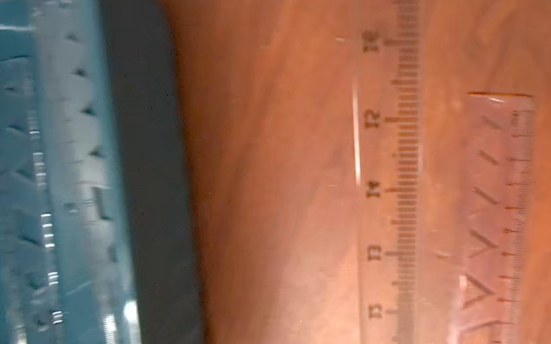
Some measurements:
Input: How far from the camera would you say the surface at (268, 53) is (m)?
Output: 0.227 meters
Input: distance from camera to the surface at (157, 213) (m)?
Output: 0.220 meters
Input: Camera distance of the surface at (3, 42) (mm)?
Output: 277 millimeters
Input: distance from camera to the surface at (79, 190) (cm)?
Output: 27.0 centimeters
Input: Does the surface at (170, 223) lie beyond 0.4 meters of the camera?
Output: nope
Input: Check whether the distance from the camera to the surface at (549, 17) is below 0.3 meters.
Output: yep
